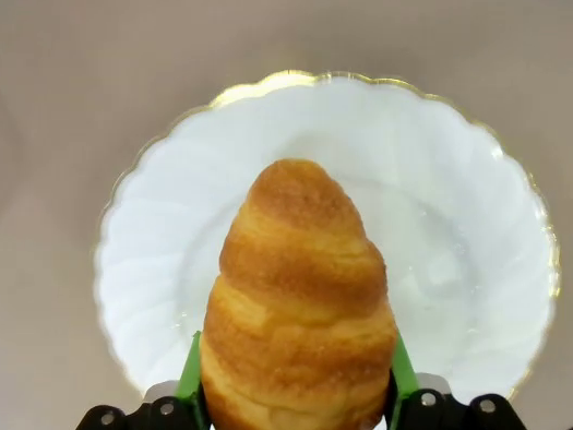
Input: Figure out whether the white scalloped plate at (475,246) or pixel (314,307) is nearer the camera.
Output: Pixel (314,307).
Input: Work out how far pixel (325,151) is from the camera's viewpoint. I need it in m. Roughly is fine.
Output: Estimated at 0.14 meters.
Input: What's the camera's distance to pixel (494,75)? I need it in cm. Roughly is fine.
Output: Approximately 14 centimeters.
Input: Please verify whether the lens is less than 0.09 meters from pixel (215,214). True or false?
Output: false
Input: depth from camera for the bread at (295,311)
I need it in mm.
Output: Roughly 98 millimeters from the viewpoint.
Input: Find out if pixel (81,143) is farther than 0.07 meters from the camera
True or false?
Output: true
